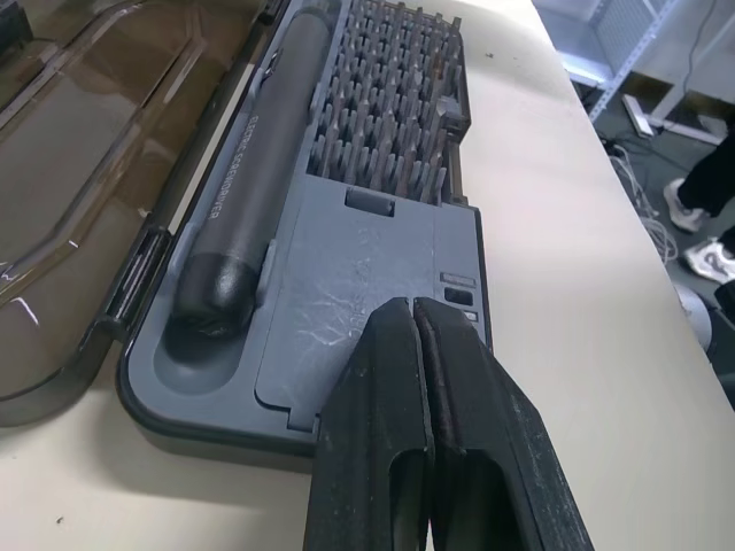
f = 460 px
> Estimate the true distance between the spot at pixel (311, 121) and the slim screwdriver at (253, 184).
4.3 centimeters
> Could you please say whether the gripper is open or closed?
It looks closed.
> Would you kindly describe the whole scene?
An open grey case with a see-through brownish lid lies on a pale tabletop, holding a dark electric screwdriver and many rows of metal bits. A black gripper with its two fingers together reaches in from the bottom of the view. Beyond the table's edge on the right, there are cables on a dark floor, a white metal rack and someone's light-coloured shoes.
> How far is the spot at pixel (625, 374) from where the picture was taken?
13.6 centimeters
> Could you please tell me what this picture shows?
A black gripper is positioned over an open case that holds an electric screwdriver and rows of metal bits, on a pale tabletop.
